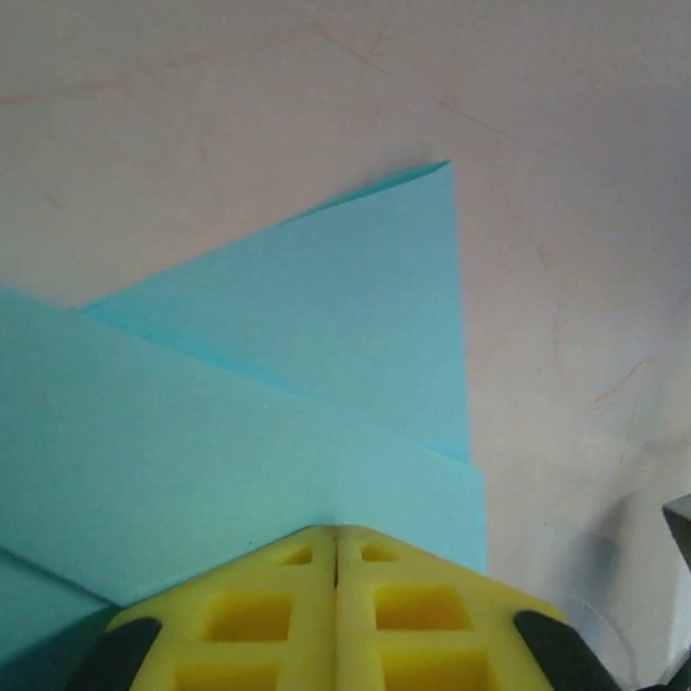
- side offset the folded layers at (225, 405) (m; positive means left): +0.015
